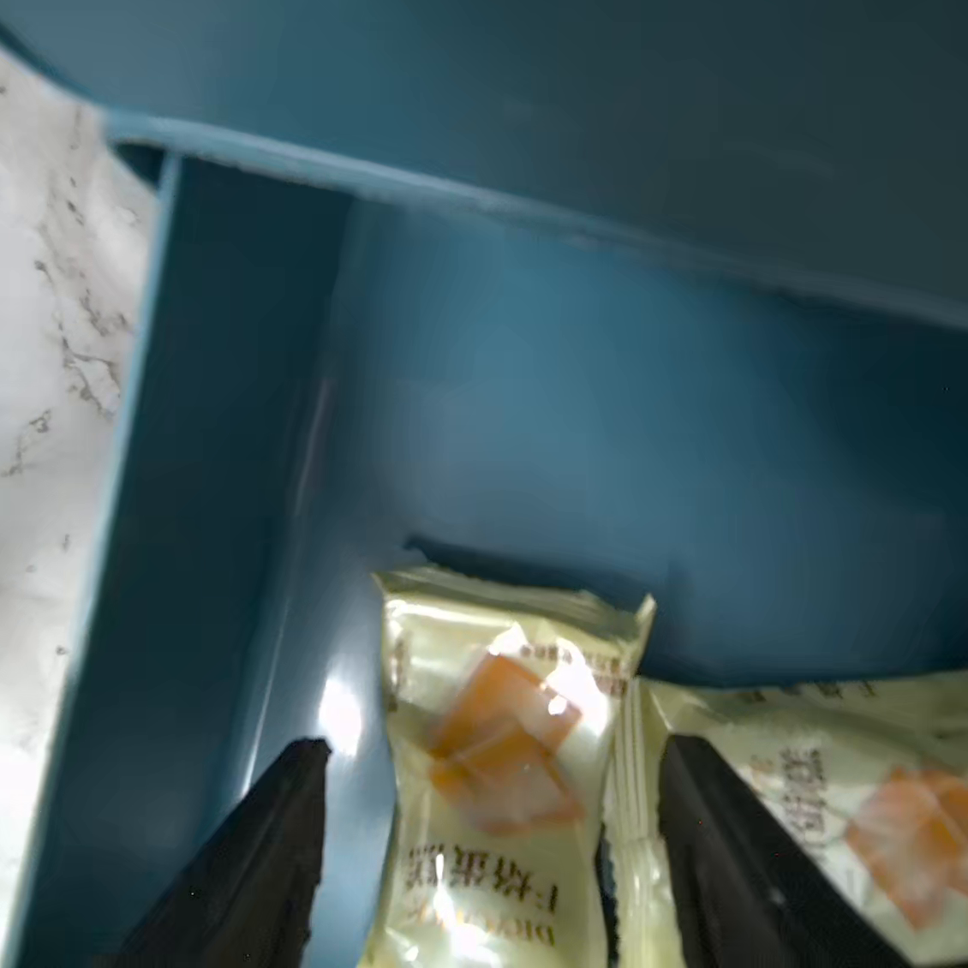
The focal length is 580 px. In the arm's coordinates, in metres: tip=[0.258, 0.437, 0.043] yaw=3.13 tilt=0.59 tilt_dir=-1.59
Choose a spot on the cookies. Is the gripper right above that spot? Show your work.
Cookies: pixel (499, 721)
Going straight down, the gripper lands at: (482, 772)
Gap right in the picture ≈ 0.003 m
Gap up in the picture ≈ 0.007 m
Picture right, in the arm's axes = (cos(yaw), sin(yaw)) = (cos(3.13), sin(3.13)) = (-1.000, 0.012)
Picture up, in the arm's axes = (-sin(yaw), cos(yaw)) = (-0.012, -1.000)
Move = gap right × picture right + gap up × picture up = 0.003 × (-1.000, 0.012) + 0.007 × (-0.012, -1.000) = (-0.003, -0.007) m
Target = tip + move = (0.258, 0.437) + (-0.003, -0.007) = (0.255, 0.430) m
Distance to move = √((-0.003)² + (-0.007)²) = 0.008 m
Lined up (within 0.02 m)? 0.008 < 0.02, so yes
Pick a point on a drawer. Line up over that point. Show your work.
Drawer: pixel (204, 439)
Going straight down, the gripper lands at: (482, 772)
Gap right in the picture ≈ -0.043 m
Gap up in the picture ≈ 0.051 m
Picture right, in the arm's axes = (cos(yaw), sin(yaw)) = (cos(3.13), sin(3.13)) = (-1.000, 0.012)
Picture up, in the arm's axes = (-sin(yaw), cos(yaw)) = (-0.012, -1.000)
Move = gap right × picture right + gap up × picture up = -0.043 × (-1.000, 0.012) + 0.051 × (-0.012, -1.000) = (0.042, -0.052) m
Target = tip + move = (0.258, 0.437) + (0.042, -0.052) = (0.300, 0.385) m
Distance to move = √(0.042² + (-0.052)²) = 0.067 m
Already lined up (within 0.02 m)? 0.067 ≥ 0.02, so no
